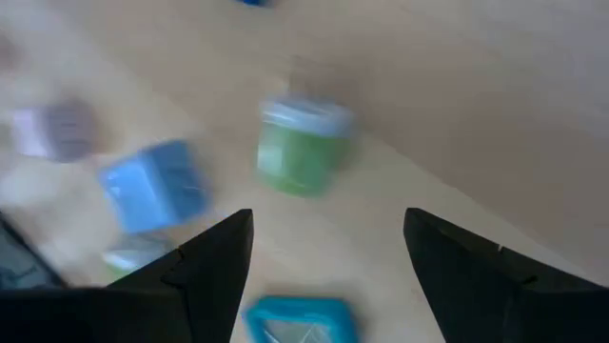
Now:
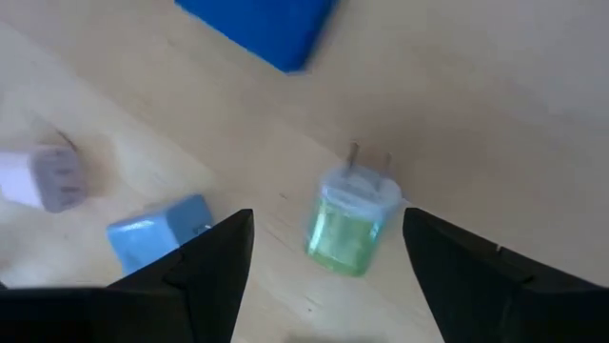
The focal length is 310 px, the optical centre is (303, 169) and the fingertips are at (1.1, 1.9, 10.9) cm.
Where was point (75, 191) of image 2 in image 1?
[80, 143]
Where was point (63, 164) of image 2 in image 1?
[69, 119]
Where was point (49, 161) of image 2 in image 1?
[56, 116]
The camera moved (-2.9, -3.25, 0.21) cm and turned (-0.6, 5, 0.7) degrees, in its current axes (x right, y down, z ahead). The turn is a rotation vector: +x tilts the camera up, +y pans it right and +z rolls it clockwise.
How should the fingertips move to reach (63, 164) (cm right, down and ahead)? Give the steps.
Match in image 1: (69, 119)
Lens distortion: small
Without the rotation = (69, 119) rotated by (0.6, -5, -0.7) degrees = (22, 115)
Disparity in y = 115 − 164 = -49 px
Pixels from centre = 115 − 169 = -54 px
Depth = (focal length × move down − pixels from centre × move ahead) / disparity = (310 × (-3.25) − (-54) × 0.21) / (-49) = (-1007.5 − (-11.34)) / (-49) = -996.16 / (-49) = 20.3 cm
Right of the camera ≈ -15.9 cm
Down from the camera ≈ -0.3 cm
Offset = (right, down, depth) − fingertips = (-15.9, -0.3, 20.3) − (1.1, 1.9, 10.9) = (-17.0, -2.2, 9.4) cm
If I closed now, would that point be between the fingertips? no
